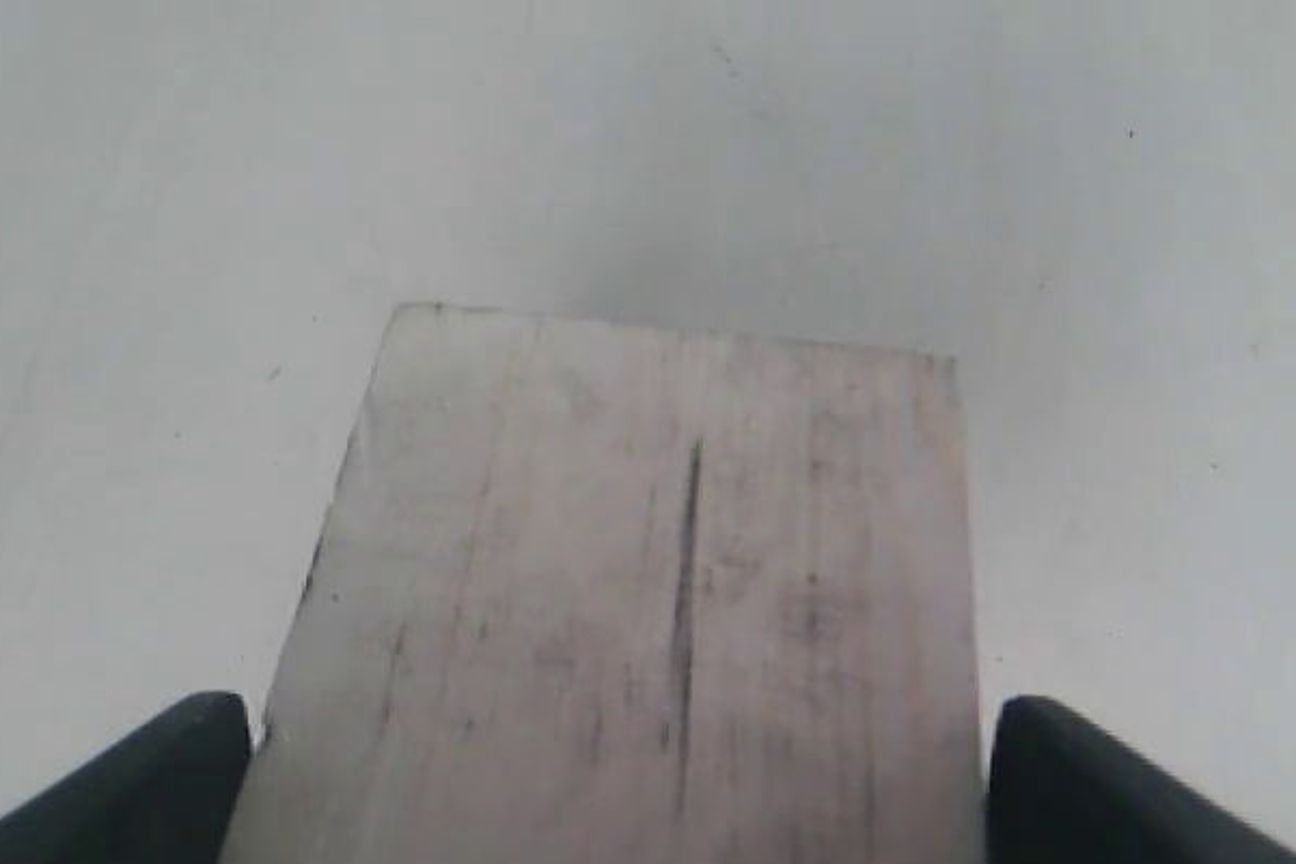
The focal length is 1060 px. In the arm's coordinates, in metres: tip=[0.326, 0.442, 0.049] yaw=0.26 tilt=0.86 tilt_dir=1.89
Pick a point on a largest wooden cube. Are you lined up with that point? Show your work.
Largest wooden cube: pixel (645, 625)
Where the gripper would land if lowered vertically: (615, 756)
Gap right in the image ≈ 0.004 m
Gap up in the image ≈ 0.014 m
Image right, in the arm's axes = (cos(yaw), sin(yaw)) = (cos(0.26), sin(0.26)) = (0.966, 0.257)
Image up, in the arm's axes = (-sin(yaw), cos(yaw)) = (-0.257, 0.966)
Move = gap right × image right + gap up × image up = 0.004 × (0.966, 0.257) + 0.014 × (-0.257, 0.966) = (0.000, 0.015) m
Target = tip + move = (0.326, 0.442) + (0.000, 0.015) = (0.326, 0.457) m
Length of the move = √(0.000² + 0.015²) = 0.015 m
Lined up (within 0.02 m)? 0.015 < 0.02, so yes
